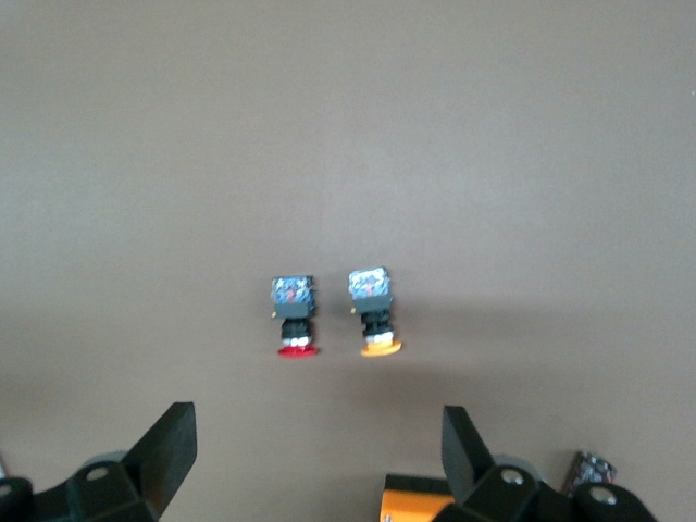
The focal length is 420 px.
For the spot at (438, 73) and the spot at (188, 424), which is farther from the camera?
spot at (438, 73)

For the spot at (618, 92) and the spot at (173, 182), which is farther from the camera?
spot at (173, 182)

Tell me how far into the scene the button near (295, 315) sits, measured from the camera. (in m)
0.398

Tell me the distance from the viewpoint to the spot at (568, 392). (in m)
0.392

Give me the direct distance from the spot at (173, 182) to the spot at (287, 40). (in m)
0.186

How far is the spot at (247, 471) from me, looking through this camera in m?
0.444

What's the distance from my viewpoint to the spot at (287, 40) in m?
0.417

